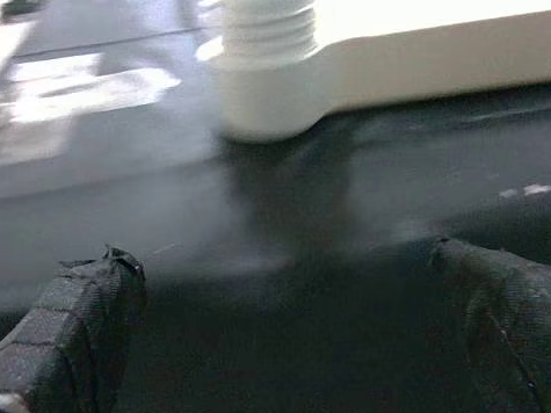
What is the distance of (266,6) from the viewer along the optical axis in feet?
0.715

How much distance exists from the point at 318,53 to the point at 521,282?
0.181 metres

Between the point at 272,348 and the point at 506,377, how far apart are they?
0.363ft

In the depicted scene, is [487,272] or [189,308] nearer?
[487,272]

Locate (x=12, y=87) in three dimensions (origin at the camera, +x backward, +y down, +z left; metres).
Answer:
(-0.322, -0.082, 0.182)

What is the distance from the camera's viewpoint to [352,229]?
18.1 cm

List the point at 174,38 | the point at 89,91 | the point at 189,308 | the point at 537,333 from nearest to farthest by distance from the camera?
the point at 537,333 < the point at 189,308 < the point at 89,91 < the point at 174,38

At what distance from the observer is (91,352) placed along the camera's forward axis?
74mm

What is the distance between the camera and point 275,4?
8.58 inches

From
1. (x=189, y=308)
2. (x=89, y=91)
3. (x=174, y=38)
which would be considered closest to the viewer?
(x=189, y=308)

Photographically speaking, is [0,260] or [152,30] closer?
[0,260]

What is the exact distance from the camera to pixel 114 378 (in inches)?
3.25

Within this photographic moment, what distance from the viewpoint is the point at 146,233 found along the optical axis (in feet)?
0.612

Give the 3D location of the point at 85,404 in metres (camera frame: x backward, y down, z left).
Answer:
(-0.072, 0.031, 0.030)

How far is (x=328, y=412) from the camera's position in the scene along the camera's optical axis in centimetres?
19.7

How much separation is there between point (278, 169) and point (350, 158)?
0.033 meters

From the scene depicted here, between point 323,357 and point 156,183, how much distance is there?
106 millimetres

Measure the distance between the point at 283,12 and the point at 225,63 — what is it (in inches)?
1.45

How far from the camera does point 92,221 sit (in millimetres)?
195

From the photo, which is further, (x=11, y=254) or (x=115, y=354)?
(x=11, y=254)

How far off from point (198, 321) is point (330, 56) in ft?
0.485

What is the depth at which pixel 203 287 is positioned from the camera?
0.554 feet

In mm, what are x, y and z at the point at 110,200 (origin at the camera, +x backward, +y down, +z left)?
(-207, -3, 73)
